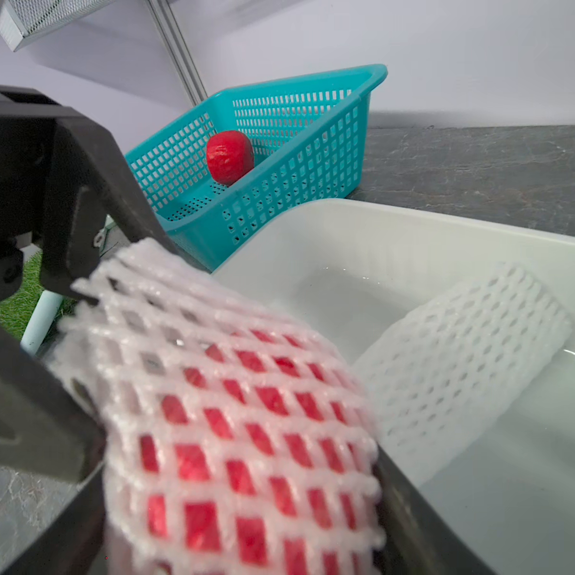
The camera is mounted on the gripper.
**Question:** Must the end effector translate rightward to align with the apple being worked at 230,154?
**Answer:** no

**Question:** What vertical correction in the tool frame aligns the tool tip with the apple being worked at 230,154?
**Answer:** Roughly 31 mm up.

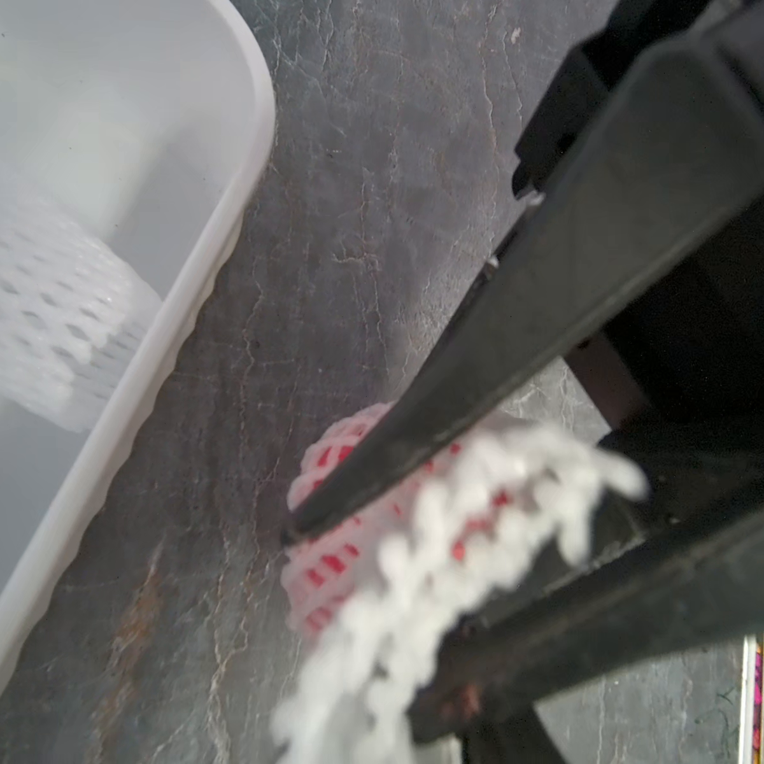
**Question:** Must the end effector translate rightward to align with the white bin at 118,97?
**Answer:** no

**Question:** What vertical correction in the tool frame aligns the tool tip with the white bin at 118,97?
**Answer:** Roughly 104 mm up.

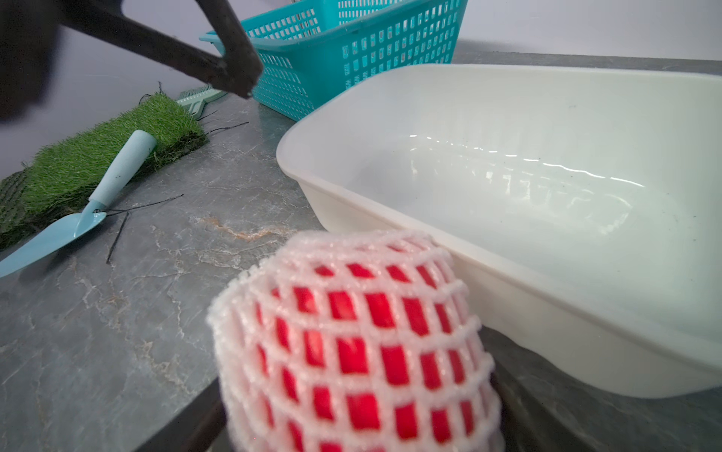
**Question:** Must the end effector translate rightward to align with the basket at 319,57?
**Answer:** no

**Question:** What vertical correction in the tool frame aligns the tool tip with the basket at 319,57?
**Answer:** Roughly 106 mm up.

